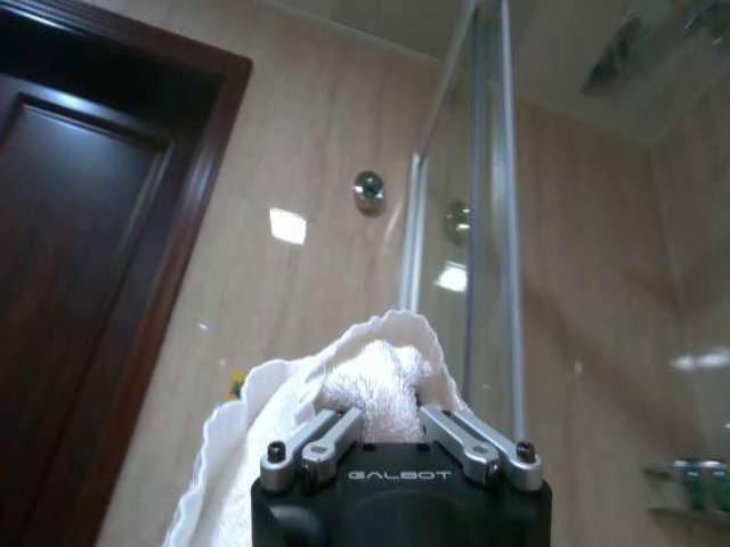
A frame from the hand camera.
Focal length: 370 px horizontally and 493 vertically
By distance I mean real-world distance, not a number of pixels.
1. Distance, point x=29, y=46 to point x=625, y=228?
1812 millimetres
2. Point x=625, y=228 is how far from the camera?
1150 millimetres
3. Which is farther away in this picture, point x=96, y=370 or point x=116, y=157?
point x=116, y=157
